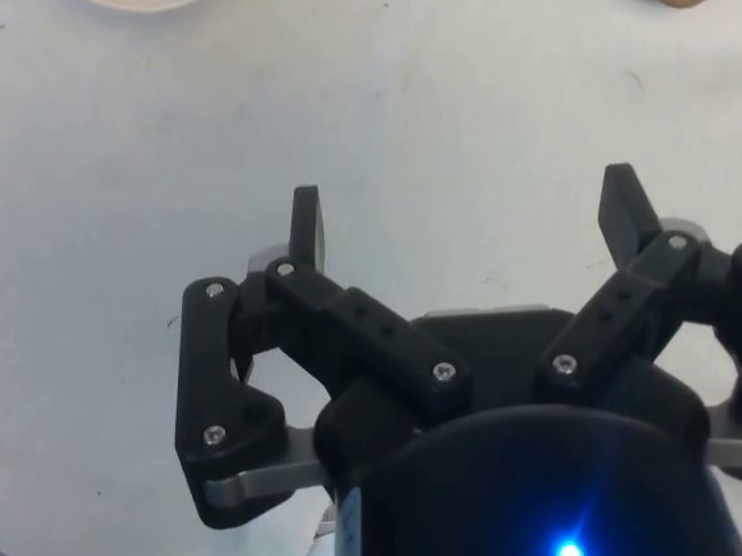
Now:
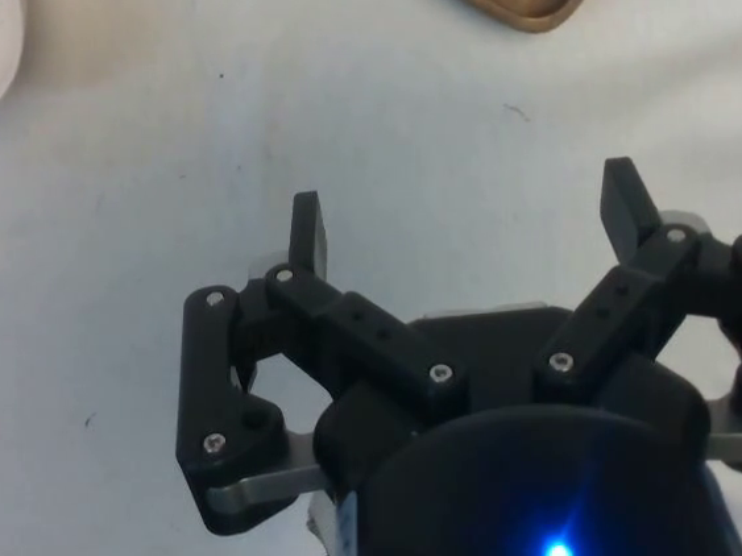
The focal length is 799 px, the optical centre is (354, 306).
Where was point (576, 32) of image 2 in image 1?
[707, 14]
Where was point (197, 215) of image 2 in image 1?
[327, 137]
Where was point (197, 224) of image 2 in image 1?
[324, 146]
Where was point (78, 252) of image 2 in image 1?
[208, 157]
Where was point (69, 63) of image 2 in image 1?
out of view
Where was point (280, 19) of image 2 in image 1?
out of view
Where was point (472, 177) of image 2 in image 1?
[584, 135]
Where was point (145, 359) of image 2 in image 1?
[241, 271]
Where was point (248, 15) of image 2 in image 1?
out of view
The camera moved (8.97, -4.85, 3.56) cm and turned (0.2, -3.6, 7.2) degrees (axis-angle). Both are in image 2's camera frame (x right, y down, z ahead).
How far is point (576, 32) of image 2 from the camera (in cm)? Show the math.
In image 1: (707, 14)
Lens distortion: small
Without the rotation = (707, 14) rotated by (-0.2, 3.6, -7.2) degrees = (727, -38)
Shift in x = 727 − 576 = 151 px
Pixels from centre = 727 − 354 = 373 px
Depth = (focal length × move right − pixels from centre × move ahead) ÷ shift = (799 × 8.97 − 373 × 3.56) ÷ 151 = (7167.03 − 1327.88) ÷ 151 = 5839.15 ÷ 151 = 38.7 cm
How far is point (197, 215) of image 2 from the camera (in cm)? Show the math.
In image 1: (327, 137)
Lens distortion: small
Without the rotation = (327, 137) rotated by (-0.2, 3.6, -7.2) degrees = (356, 142)
Shift in x = 356 − 197 = 159 px
Pixels from centre = 356 − 354 = 2 px
Depth = (focal length × move right − pixels from centre × move ahead) ÷ shift = (799 × 8.97 − 2 × 3.56) ÷ 159 = (7167.03 − 7.12) ÷ 159 = 7159.91 ÷ 159 = 45.0 cm
